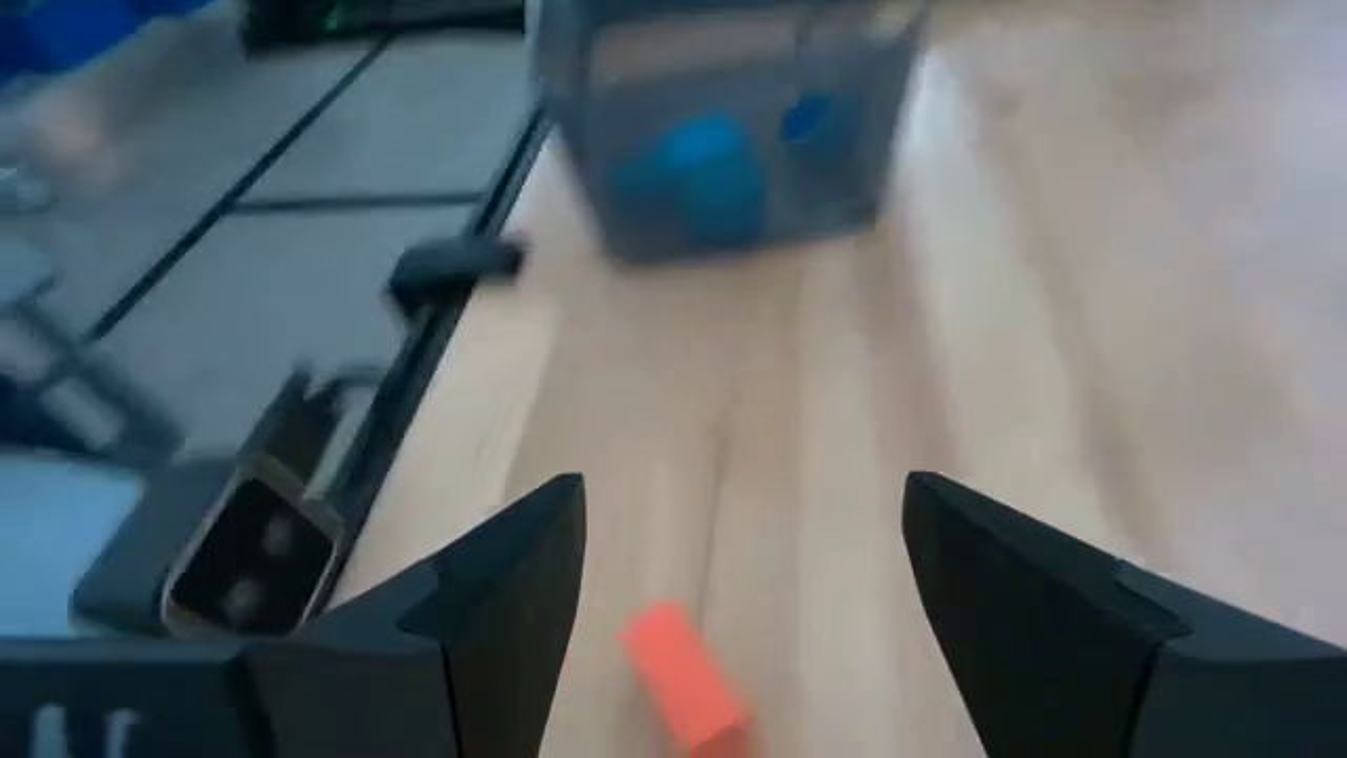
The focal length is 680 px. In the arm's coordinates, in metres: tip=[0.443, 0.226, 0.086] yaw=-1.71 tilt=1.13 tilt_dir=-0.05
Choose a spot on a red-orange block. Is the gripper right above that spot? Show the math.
Red-orange block: pixel (704, 712)
Where the gripper would land: (784, 686)
Offset right in the picture ~ -0.016 m
Offset up in the picture ~ -0.013 m
Picture right, in the arm's axes = (cos(yaw), sin(yaw)) = (cos(-1.71), sin(-1.71)) = (-0.139, -0.990)
Picture up, in the arm's axes = (-sin(yaw), cos(yaw)) = (0.990, -0.139)
Move = offset right * picture right + offset up * picture up = -0.016 * (-0.139, -0.990) + (-0.013) * (0.990, -0.139) = (-0.011, 0.018) m
Goal = tip + move = (0.443, 0.226) + (-0.011, 0.018) = (0.432, 0.244) m
Distance to move = sqrt((-0.011)**2 + 0.018**2) = 0.021 m
Lined up (within 0.02 m)? 0.021 >= 0.02, so no
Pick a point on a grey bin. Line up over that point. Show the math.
Grey bin: pixel (722, 102)
Where the gripper would land: (784, 686)
Offset right in the picture ~ 0.004 m
Offset up in the picture ~ 0.161 m
Picture right, in the arm's axes = (cos(yaw), sin(yaw)) = (cos(-1.71), sin(-1.71)) = (-0.139, -0.990)
Picture up, in the arm's axes = (-sin(yaw), cos(yaw)) = (0.990, -0.139)
Move = offset right * picture right + offset up * picture up = 0.004 * (-0.139, -0.990) + 0.161 * (0.990, -0.139) = (0.159, -0.026) m
Goal = tip + move = (0.443, 0.226) + (0.159, -0.026) = (0.602, 0.200) m
Distance to move = sqrt(0.159**2 + (-0.026)**2) = 0.161 m
Lined up already (within 0.02 m)? 0.161 >= 0.02, so no
